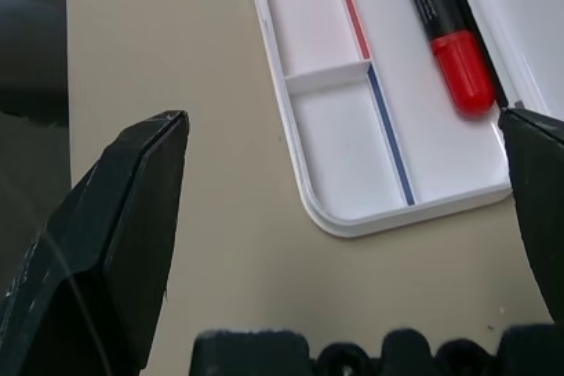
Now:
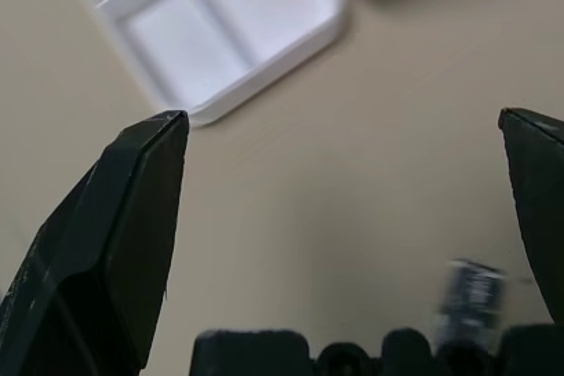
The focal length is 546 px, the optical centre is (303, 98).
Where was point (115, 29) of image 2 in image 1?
[288, 104]
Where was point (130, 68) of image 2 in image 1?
[286, 149]
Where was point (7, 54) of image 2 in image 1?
[176, 89]
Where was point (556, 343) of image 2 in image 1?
on the gripper
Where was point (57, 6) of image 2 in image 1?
[238, 61]
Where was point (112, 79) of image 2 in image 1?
[265, 153]
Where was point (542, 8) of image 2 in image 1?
out of view
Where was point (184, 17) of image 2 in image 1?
[358, 120]
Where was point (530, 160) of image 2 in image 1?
on the gripper
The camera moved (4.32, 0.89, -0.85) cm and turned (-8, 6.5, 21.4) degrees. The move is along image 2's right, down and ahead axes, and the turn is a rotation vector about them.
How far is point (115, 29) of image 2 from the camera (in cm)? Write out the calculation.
In image 1: (288, 104)
Lens distortion: small
Corrected for the turn = (288, 104) rotated by (8, -6.5, -21.4) degrees = (216, 46)
Disparity in x = 216 - 115 = 101 px
Pixels from centre = 216 - 303 = -87 px
Depth = (focal length * move right - pixels from centre * move ahead) / disparity = (546 * 4.32 - (-87) * (-0.85)) / 101 = (2358.72 - 73.95) / 101 = 2284.77 / 101 = 22.6 cm
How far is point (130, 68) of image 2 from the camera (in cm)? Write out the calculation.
In image 1: (286, 149)
Lens distortion: small
Corrected for the turn = (286, 149) rotated by (8, -6.5, -21.4) degrees = (231, 89)
Disparity in x = 231 - 130 = 101 px
Pixels from centre = 231 - 303 = -72 px
Depth = (focal length * move right - pixels from centre * move ahead) / disparity = (546 * 4.32 - (-72) * (-0.85)) / 101 = (2358.72 - 61.2) / 101 = 2297.52 / 101 = 22.7 cm
